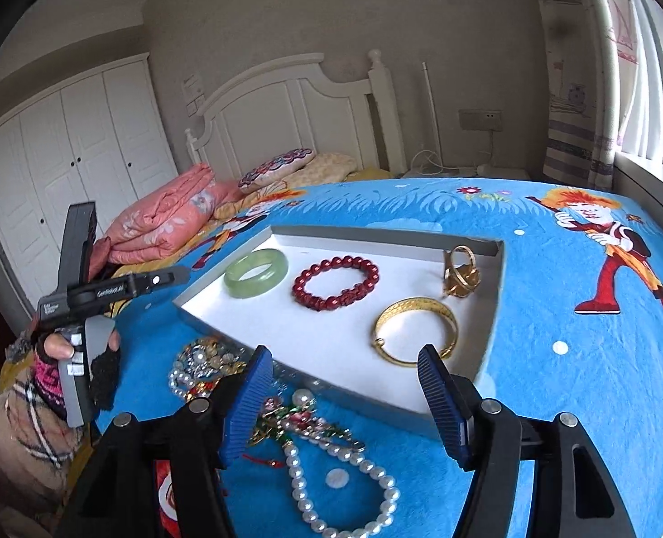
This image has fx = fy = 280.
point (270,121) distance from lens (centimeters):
134.4
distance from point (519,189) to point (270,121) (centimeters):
134.7
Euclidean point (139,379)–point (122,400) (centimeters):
3.2
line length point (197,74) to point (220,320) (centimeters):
201.5
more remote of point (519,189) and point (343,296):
point (519,189)
